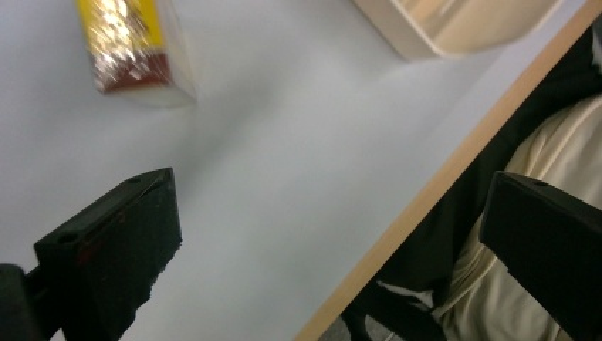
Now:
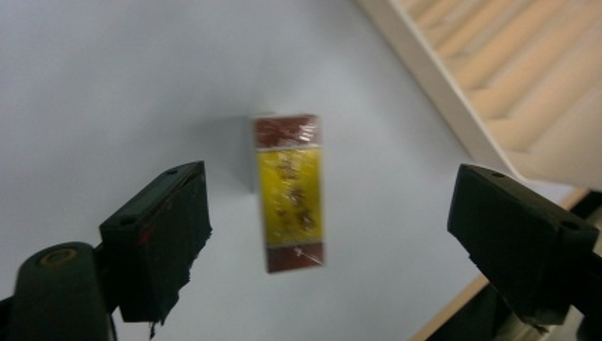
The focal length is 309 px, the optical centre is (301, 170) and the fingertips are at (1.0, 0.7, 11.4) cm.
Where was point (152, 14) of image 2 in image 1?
out of view
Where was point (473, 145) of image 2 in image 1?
[395, 35]
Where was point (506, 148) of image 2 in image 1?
[428, 29]
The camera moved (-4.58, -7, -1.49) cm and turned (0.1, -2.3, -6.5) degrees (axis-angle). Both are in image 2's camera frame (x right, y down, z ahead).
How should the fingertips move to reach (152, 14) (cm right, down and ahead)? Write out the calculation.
In image 1: out of view, so can't triangulate
Depth ~ 20.3 cm
Right of the camera = (x - centre x) * depth / focal length = (152 - 301) * 20.3 / 309 = -9.8 cm
Down from the camera = (y - centre y) * depth / focal length = (14 - 170) * 20.3 / 309 = -10.2 cm
Offset = (right, down, depth) - fingertips = (-9.8, -10.2, 20.3) - (1.0, 0.7, 11.4) = (-10.8, -10.9, 8.9) cm
Is that point where the fingertips would close? no
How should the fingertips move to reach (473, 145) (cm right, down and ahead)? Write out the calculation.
In image 1: (395, 35)
Lens distortion: small
Without the rotation = (395, 35) rotated by (-0.1, 2.3, 6.5) degrees = (424, 46)
Disparity in y = 46 - 145 = -99 px
Pixels from centre = 46 - 170 = -124 px
Depth = (focal length * move down - pixels from centre * move ahead) / disparity = (309 * (-7) - (-124) * (-1.49)) / (-99) = (-2163 - 184.76) / (-99) = -2347.76 / (-99) = 23.7 cm
Right of the camera ~ 13.4 cm
Down from the camera ~ -1.9 cm
Offset = (right, down, depth) - fingertips = (13.4, -1.9, 23.7) - (1.0, 0.7, 11.4) = (12.4, -2.6, 12.3) cm
Is that point where the fingertips would close? no
